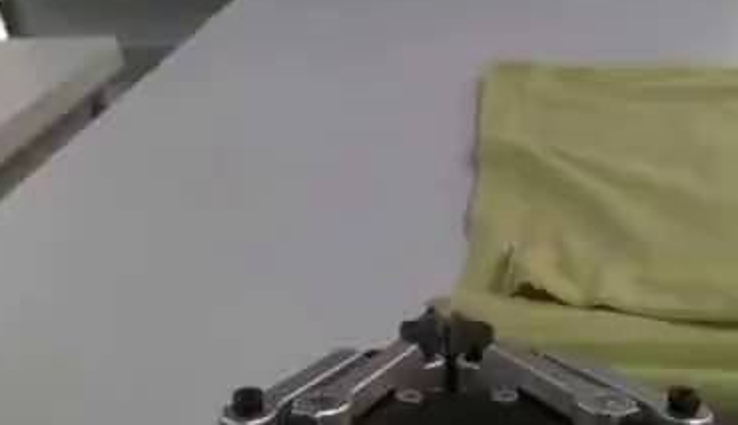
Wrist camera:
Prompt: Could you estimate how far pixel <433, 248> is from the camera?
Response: Around 12.0in.

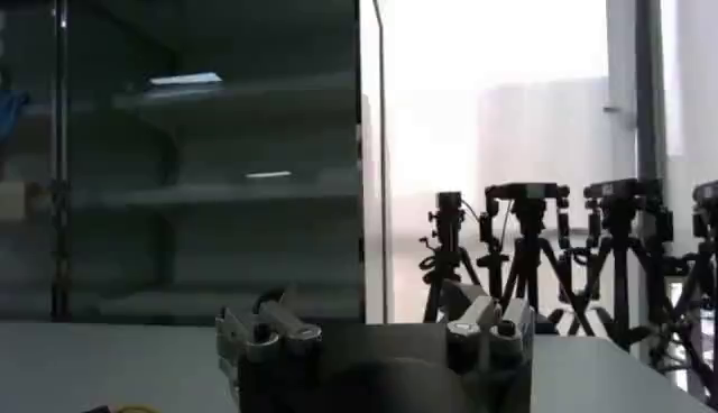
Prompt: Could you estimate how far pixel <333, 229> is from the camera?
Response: Around 57.6in.

